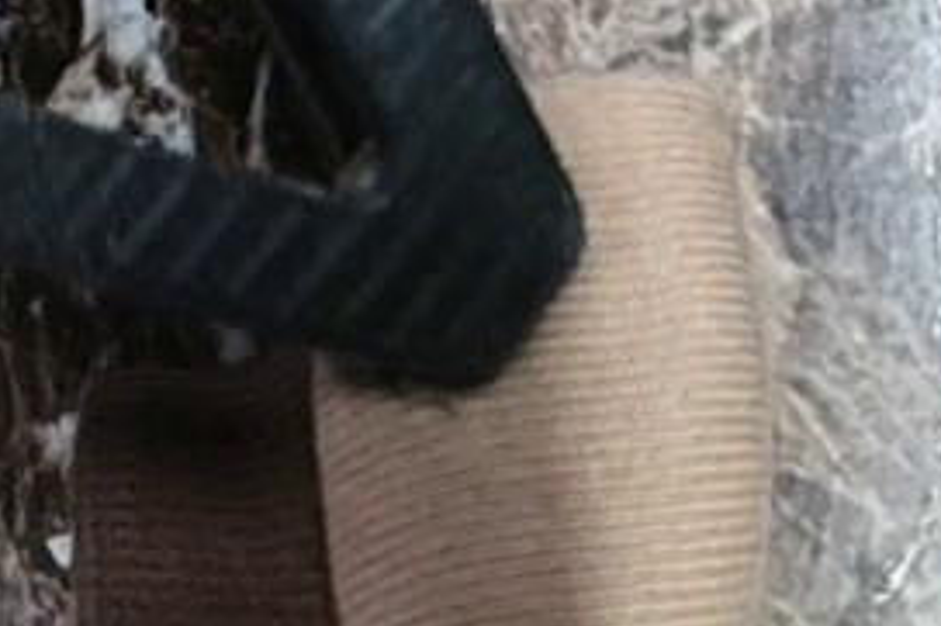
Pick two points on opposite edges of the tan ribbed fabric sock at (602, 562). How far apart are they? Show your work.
Real size ~ 3.2 cm
Endpoints: (338, 587), (762, 548)
Size in the image = sqrt((762 - 338)**2 + (587 - 548)**2) = 426 px
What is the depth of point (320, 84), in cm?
8.4
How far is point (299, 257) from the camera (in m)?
0.080
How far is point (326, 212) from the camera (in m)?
0.080
